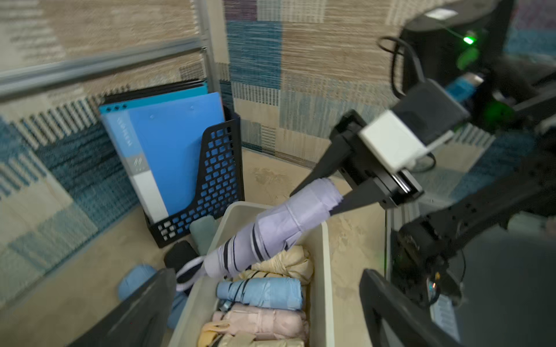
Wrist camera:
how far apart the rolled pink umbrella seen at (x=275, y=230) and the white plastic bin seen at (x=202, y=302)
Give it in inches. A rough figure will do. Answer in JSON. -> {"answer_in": 9}
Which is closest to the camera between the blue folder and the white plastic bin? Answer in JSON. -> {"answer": "white plastic bin"}
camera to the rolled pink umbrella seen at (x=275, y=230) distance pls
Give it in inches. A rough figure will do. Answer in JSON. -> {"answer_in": 7}
